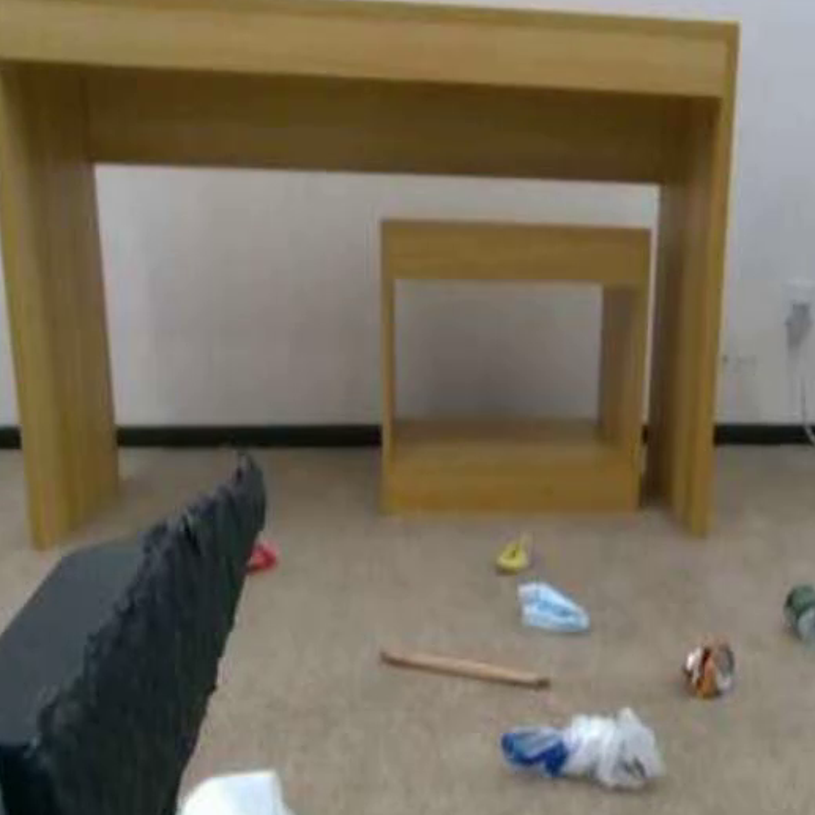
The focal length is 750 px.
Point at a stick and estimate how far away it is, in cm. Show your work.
Location: (413, 661)
Opposite edges: (380, 655), (549, 682)
Apparent size = sqrt((549 - 380)^2 + (682 - 655)^2) = 171 px
True size ≈ 26.3 cm
Distance from the camera = focal length * true size / apparent size = 750 * 26.3 / 171 = 115.4 cm
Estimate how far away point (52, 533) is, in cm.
148.9
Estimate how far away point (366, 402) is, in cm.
211.1
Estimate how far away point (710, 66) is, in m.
1.463
